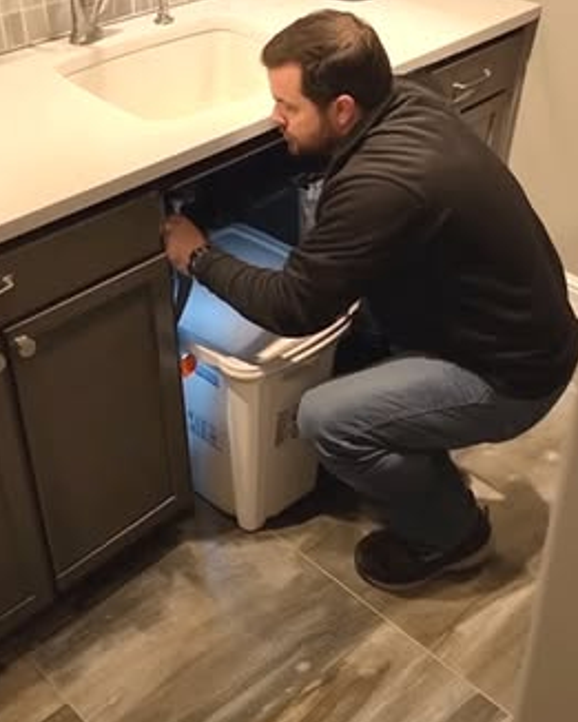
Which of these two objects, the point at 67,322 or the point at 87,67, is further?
the point at 87,67

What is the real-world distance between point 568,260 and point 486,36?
0.75 metres

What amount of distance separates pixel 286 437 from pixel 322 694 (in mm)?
486

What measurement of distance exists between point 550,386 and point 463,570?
472 millimetres

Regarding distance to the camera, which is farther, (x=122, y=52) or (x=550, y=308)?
(x=122, y=52)

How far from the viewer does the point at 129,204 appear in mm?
1763

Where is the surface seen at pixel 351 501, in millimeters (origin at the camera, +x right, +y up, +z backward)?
(138, -305, -2380)

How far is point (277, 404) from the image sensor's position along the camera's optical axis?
6.94ft

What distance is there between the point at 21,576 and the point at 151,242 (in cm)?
64

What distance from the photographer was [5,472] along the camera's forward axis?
1.84 meters

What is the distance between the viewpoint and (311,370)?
213cm

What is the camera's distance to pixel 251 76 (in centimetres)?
237

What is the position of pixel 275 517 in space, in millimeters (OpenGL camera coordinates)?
(-26, -330, -2343)

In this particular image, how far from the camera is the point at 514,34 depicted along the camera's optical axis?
254 cm

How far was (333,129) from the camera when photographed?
1800 millimetres

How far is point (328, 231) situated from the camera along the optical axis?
69.5 inches

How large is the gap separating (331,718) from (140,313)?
80 cm

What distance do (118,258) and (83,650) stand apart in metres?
0.78

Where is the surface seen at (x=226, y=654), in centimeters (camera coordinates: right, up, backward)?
(-11, -54, -208)

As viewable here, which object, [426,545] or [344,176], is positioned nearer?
[344,176]

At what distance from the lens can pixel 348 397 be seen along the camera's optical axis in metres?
1.98
